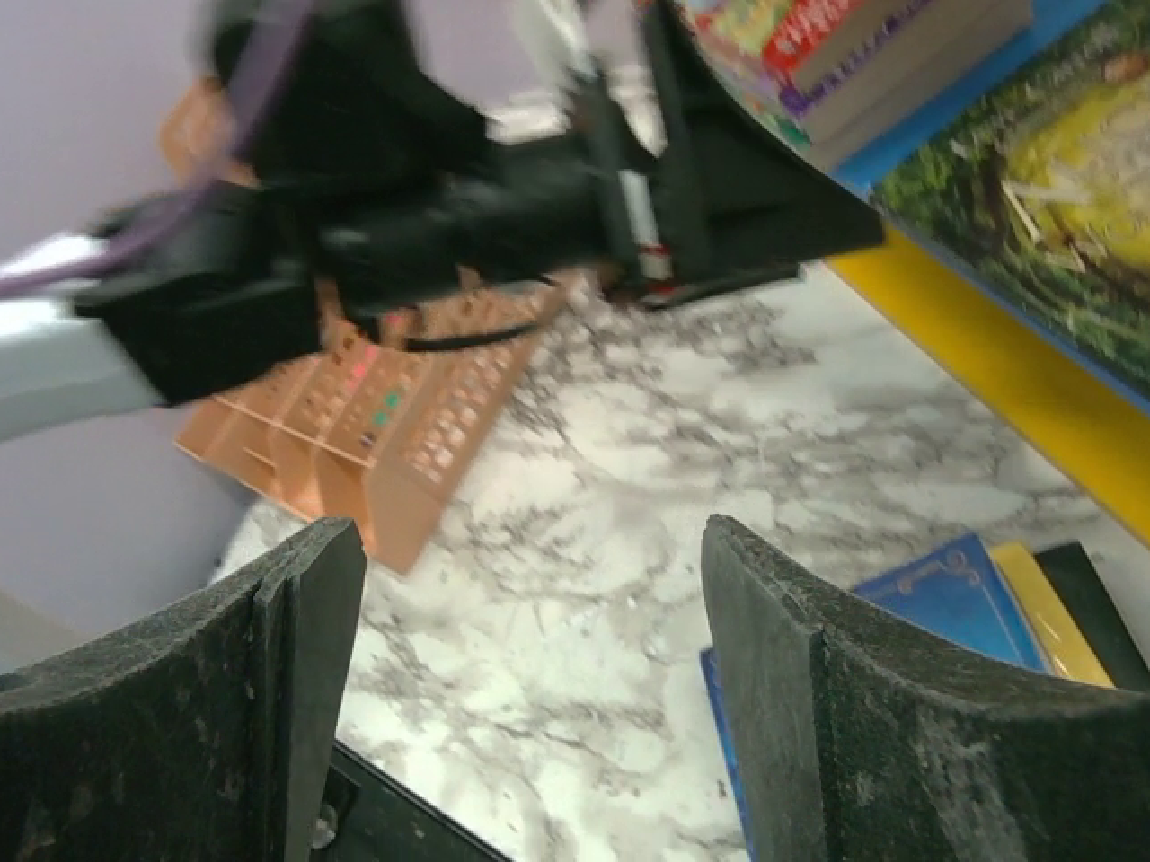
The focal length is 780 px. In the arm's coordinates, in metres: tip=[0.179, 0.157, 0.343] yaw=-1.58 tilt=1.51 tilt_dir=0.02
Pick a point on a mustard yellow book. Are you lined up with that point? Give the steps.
Mustard yellow book: pixel (1062, 642)
Spot straight below the gripper: (904, 812)
Error right in the picture ≈ 0.091 m
Error up in the picture ≈ 0.050 m
Picture right, in the arm's axes = (cos(yaw), sin(yaw)) = (cos(-1.58), sin(-1.58)) = (-0.009, -1.000)
Picture up, in the arm's axes = (-sin(yaw), cos(yaw)) = (1.000, -0.009)
Move = error right × picture right + error up × picture up = 0.091 × (-0.009, -1.000) + 0.050 × (1.000, -0.009) = (0.049, -0.091) m
Goal = tip + move = (0.179, 0.157) + (0.049, -0.091) = (0.228, 0.066) m
Length of the move = √(0.049² + (-0.091)²) = 0.103 m
Lined up (within 0.02 m)? 0.103 ≥ 0.02, so no
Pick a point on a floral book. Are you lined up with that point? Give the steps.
Floral book: pixel (1109, 184)
Spot straight below the gripper: (904, 812)
Error right in the picture ≈ 0.165 m
Error up in the picture ≈ 0.195 m
Picture right, in the arm's axes = (cos(yaw), sin(yaw)) = (cos(-1.58), sin(-1.58)) = (-0.009, -1.000)
Picture up, in the arm's axes = (-sin(yaw), cos(yaw)) = (1.000, -0.009)
Move = error right × picture right + error up × picture up = 0.165 × (-0.009, -1.000) + 0.195 × (1.000, -0.009) = (0.194, -0.167) m
Goal = tip + move = (0.179, 0.157) + (0.194, -0.167) = (0.373, -0.010) m
Length of the move = √(0.194² + (-0.167)²) = 0.256 m
Lined up (within 0.02 m)? 0.256 ≥ 0.02, so no
